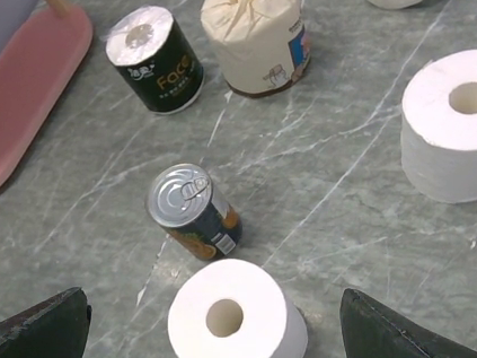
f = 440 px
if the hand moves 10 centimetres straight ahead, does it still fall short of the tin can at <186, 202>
Yes.
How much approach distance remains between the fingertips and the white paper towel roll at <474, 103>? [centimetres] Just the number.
28.3
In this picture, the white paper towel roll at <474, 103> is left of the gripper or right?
right
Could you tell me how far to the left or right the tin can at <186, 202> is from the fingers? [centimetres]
left: 3.9
